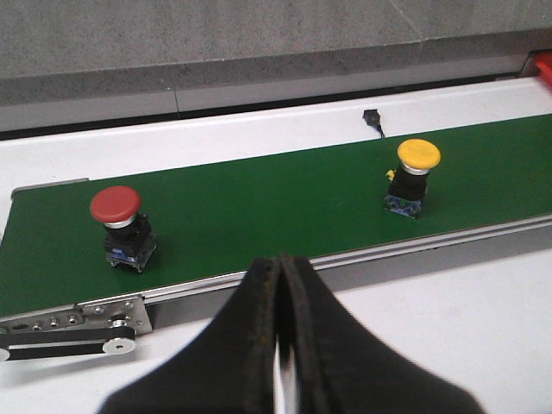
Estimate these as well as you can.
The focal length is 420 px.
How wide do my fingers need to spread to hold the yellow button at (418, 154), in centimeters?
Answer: ~3.8 centimeters.
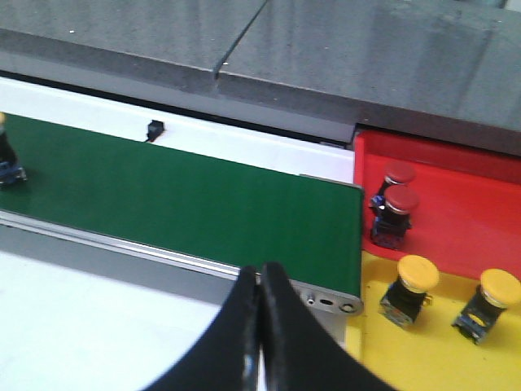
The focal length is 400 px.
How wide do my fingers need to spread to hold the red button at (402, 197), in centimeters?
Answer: ~3.7 centimeters.
